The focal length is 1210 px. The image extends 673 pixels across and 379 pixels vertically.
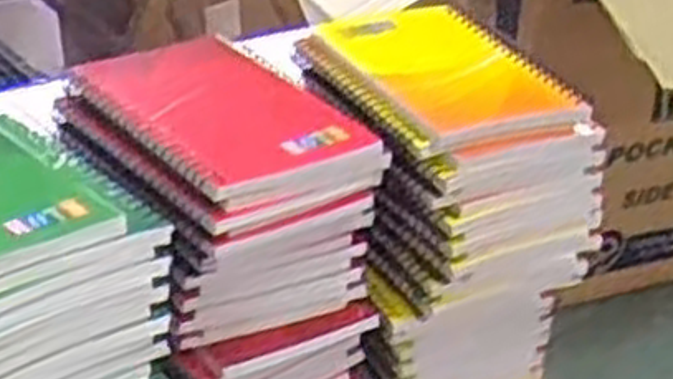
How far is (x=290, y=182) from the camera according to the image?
49.7 cm

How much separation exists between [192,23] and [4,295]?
2.423 m

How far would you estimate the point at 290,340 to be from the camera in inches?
21.25

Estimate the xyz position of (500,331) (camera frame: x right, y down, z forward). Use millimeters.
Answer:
(84, 73, 614)

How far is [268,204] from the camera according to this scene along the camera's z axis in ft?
1.620

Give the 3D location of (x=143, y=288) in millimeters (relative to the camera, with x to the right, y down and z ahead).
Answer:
(-73, 38, 457)

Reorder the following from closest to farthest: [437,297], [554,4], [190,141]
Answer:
[190,141] → [437,297] → [554,4]

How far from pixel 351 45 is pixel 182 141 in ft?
0.429

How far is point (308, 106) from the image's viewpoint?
1.780 feet

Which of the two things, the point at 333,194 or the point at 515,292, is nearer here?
the point at 333,194

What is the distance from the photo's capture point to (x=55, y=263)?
42.8 centimetres

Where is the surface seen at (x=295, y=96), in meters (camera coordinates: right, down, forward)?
(-0.019, -0.042, 0.550)

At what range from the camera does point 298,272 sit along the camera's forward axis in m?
0.529

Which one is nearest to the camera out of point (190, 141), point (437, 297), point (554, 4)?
point (190, 141)

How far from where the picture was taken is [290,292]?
1.739 feet

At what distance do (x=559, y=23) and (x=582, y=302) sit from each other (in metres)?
0.209

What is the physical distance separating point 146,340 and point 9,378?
58mm

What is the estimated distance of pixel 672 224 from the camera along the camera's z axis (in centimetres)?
92.7

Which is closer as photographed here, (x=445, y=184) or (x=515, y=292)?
(x=445, y=184)

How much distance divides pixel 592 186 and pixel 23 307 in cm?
27.4

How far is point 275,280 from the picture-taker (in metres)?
0.523

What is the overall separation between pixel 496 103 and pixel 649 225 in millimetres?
414
